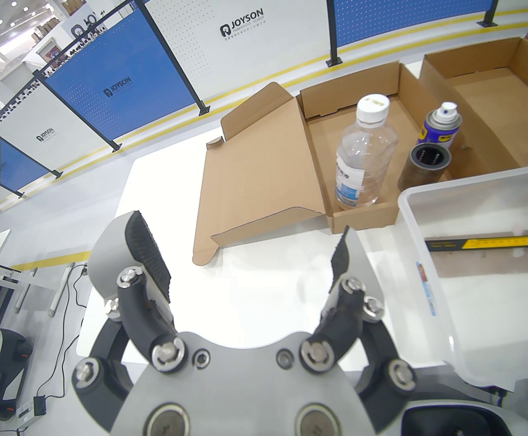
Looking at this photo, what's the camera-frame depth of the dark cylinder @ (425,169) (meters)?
around 0.257 meters
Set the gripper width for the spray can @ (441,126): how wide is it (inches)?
around 1.8 inches
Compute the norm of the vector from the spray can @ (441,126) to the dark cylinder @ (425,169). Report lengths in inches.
around 2.5 inches
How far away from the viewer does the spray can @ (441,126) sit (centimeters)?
around 25.0 centimeters
